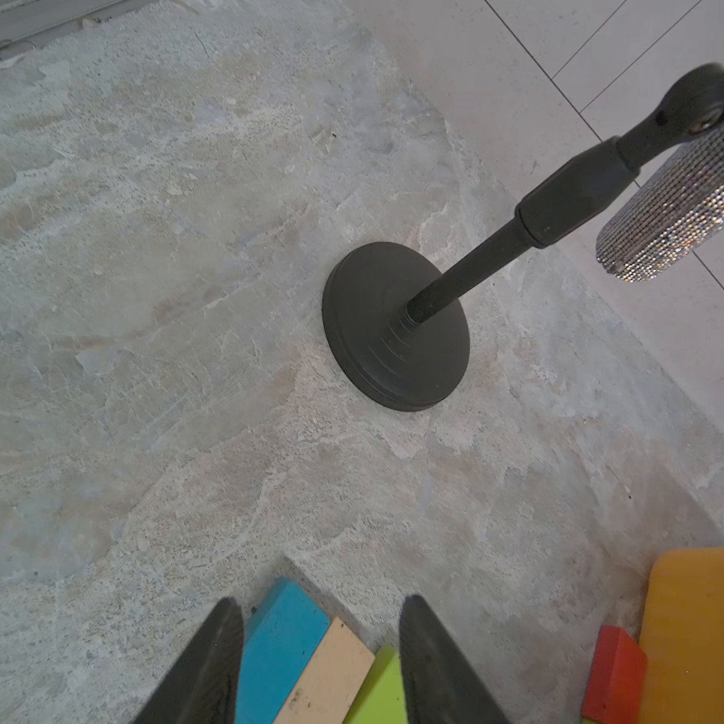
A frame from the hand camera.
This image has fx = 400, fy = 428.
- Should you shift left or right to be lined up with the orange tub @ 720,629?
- right
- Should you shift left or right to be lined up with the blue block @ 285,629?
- left
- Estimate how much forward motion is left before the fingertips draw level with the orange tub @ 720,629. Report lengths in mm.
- 98mm
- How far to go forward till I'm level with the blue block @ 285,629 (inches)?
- 2.1in
